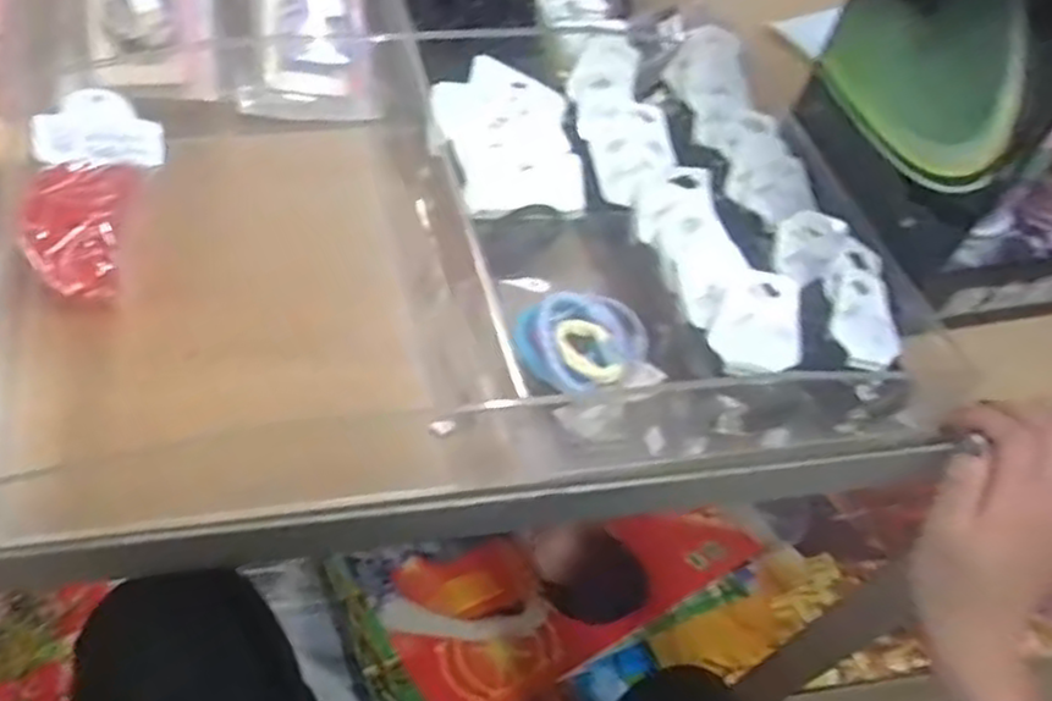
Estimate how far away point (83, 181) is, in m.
0.483
